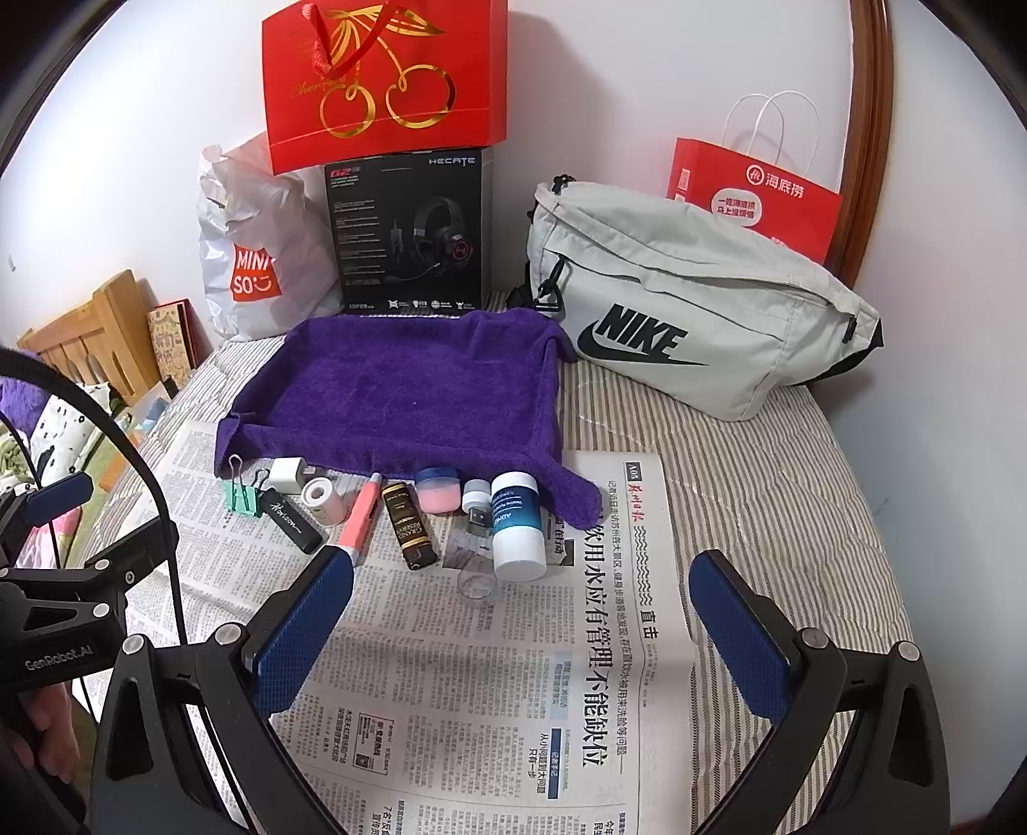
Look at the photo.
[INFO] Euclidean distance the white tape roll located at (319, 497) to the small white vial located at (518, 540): 17cm.
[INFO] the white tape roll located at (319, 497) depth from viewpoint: 29cm.
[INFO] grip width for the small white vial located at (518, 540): 3cm.
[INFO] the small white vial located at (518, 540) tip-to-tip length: 8cm.
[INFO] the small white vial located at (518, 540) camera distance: 26cm.
